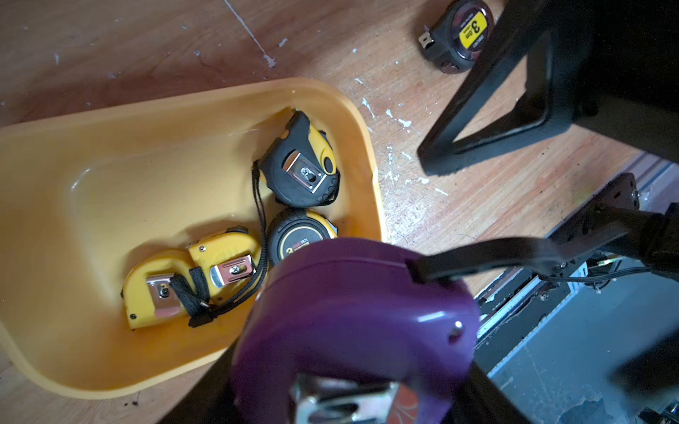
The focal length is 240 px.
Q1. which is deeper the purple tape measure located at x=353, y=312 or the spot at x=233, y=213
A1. The spot at x=233, y=213

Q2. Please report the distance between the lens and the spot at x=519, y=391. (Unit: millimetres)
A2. 368 millimetres

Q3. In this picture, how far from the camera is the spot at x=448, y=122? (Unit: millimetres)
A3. 104 millimetres

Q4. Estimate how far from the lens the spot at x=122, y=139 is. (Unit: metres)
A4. 0.177 metres

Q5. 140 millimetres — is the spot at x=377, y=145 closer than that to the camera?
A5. No

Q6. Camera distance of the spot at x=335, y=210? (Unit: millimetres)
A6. 245 millimetres

